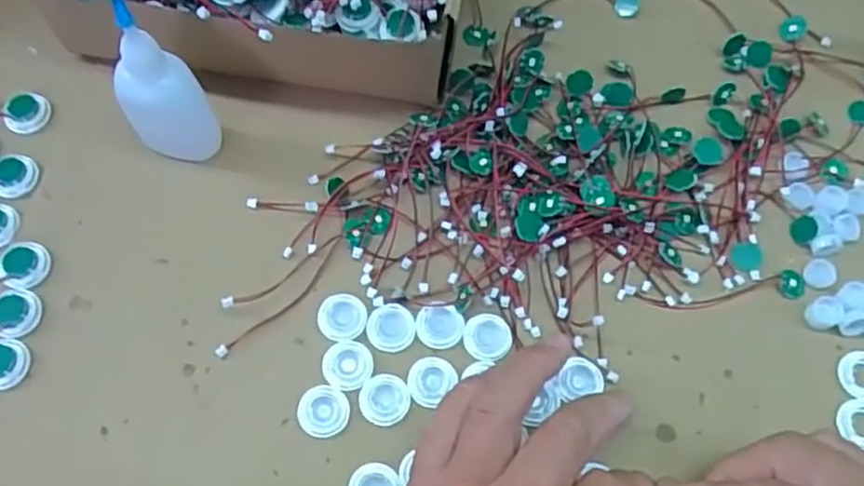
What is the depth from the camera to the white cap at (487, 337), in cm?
34.9
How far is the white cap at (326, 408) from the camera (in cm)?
33.3
